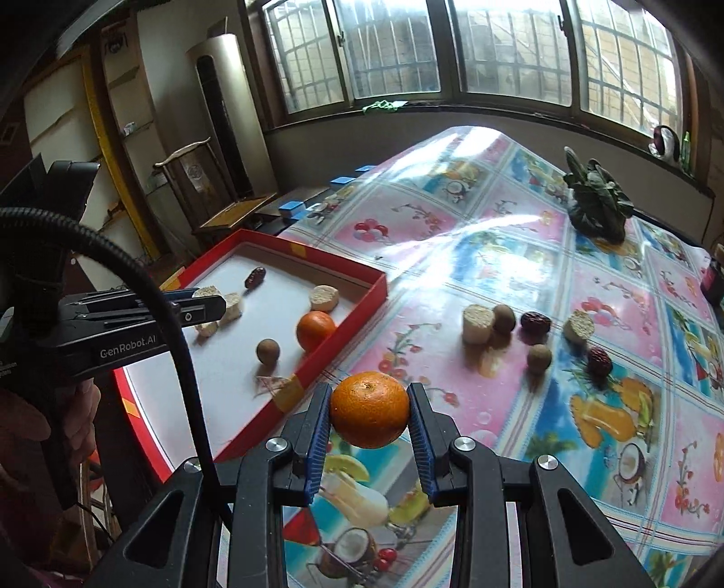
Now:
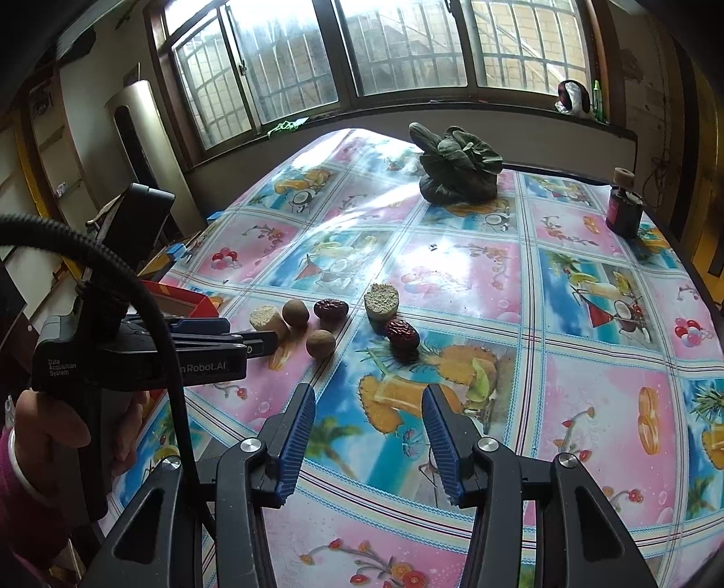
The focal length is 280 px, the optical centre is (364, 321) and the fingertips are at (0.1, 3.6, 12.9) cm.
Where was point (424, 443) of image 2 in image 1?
[616, 457]
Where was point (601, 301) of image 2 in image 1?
[701, 359]
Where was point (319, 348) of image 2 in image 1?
[543, 363]
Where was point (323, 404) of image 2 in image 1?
[543, 419]
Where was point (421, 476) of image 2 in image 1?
[614, 485]
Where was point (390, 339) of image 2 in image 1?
[589, 364]
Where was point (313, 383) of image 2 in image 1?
[530, 397]
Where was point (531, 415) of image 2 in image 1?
[669, 442]
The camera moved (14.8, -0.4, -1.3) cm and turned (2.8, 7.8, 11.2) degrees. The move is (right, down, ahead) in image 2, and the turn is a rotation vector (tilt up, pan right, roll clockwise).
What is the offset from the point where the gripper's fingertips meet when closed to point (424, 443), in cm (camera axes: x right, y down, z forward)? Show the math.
Match in image 1: (616, 457)
Lens distortion: too large to triangulate
Depth by eye ≈ 15.6 cm
Right of the camera ≈ 3.6 cm
Down from the camera ≈ 7.4 cm
From the fingertips = (right, down, depth) − fingertips = (3.6, 7.4, 15.6) − (0.1, 3.6, 12.9) = (3.5, 3.8, 2.7) cm
Between the fingers? no
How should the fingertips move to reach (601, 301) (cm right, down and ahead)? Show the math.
Match in image 1: (701, 359)
Lens distortion: too large to triangulate
Depth by eye ≈ 19.1 cm
Right of the camera ≈ 22.1 cm
Down from the camera ≈ -1.9 cm
From the fingertips = (right, down, depth) − fingertips = (22.1, -1.9, 19.1) − (0.1, 3.6, 12.9) = (22.0, -5.5, 6.2) cm
Between the fingers? no
